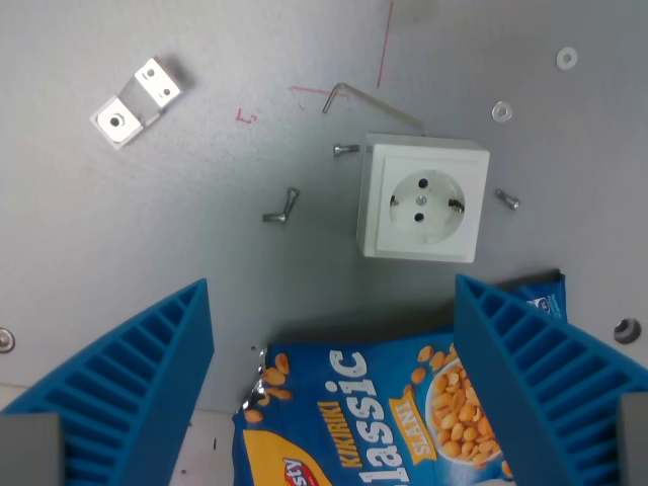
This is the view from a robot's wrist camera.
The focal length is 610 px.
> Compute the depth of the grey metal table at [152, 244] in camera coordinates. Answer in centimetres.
Roughly 38.2 cm.
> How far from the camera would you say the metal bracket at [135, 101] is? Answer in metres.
Roughly 0.345 m.
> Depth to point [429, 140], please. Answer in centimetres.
Roughly 35.3 cm.
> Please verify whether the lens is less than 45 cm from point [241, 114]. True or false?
True.
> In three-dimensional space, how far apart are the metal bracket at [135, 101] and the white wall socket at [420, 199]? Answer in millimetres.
Roughly 169 mm.
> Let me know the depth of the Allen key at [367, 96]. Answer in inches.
Roughly 14.1 in.
